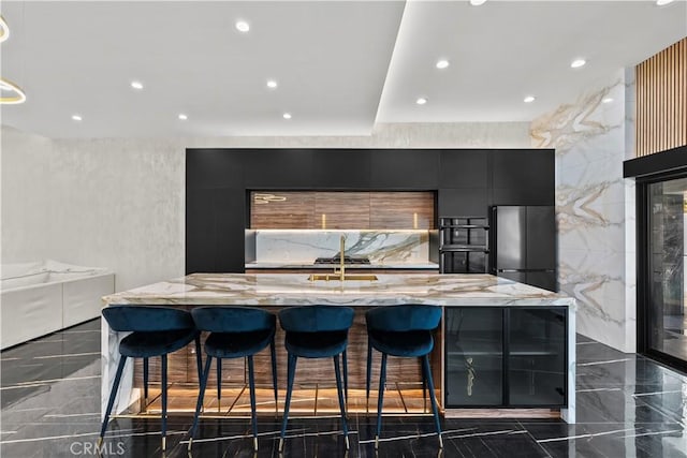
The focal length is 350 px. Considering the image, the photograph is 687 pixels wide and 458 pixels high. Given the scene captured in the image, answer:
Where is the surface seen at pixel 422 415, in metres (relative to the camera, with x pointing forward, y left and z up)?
(2.53, -0.57, -1.35)

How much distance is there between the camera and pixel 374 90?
378 centimetres

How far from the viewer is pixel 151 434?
7.58ft

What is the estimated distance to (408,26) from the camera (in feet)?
9.87

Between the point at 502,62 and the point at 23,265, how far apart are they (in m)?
7.10

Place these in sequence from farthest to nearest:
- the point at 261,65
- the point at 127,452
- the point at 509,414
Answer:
the point at 261,65 > the point at 509,414 > the point at 127,452

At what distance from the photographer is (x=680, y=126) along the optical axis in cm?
336

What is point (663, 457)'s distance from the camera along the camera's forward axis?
82.0 inches

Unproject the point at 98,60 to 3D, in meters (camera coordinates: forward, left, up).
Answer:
(3.21, 2.24, 1.54)

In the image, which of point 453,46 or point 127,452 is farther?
point 453,46

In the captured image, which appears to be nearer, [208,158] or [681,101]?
[681,101]

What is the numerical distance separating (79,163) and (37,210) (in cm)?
109

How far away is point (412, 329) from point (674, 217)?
10.9ft

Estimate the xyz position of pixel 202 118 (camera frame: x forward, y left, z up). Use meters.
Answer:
(4.79, 1.93, 1.51)

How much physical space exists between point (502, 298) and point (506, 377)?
23.8 inches

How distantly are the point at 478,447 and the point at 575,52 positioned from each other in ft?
12.0

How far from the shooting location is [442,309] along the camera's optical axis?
8.10 ft

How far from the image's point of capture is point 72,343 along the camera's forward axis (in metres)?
4.12

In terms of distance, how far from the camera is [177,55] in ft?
10.2

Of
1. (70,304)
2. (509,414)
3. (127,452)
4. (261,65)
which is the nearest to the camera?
(127,452)

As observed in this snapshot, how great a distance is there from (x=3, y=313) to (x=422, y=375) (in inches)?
176

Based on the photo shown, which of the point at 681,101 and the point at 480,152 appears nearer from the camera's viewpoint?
the point at 681,101

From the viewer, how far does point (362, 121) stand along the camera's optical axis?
15.9 feet
